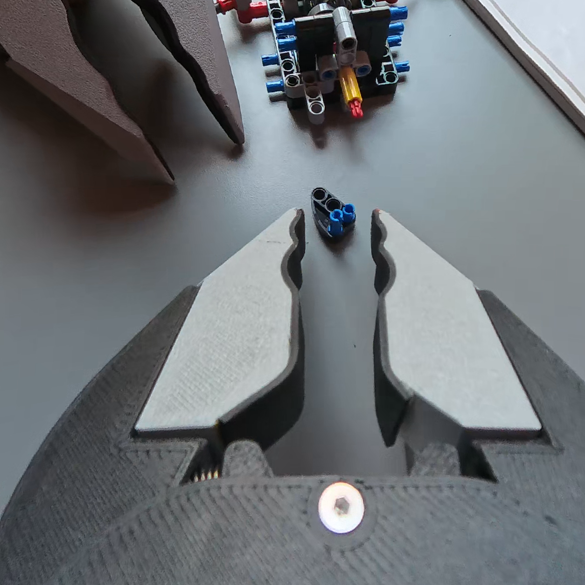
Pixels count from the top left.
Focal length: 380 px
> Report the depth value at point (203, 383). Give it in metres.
About 0.076 m.
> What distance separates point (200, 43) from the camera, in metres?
About 0.144 m.
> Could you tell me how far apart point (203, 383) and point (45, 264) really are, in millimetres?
About 133 mm.
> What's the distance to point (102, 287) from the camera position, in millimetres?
About 169 mm.
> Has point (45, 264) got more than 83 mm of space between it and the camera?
Yep.
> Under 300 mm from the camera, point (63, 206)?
Yep.
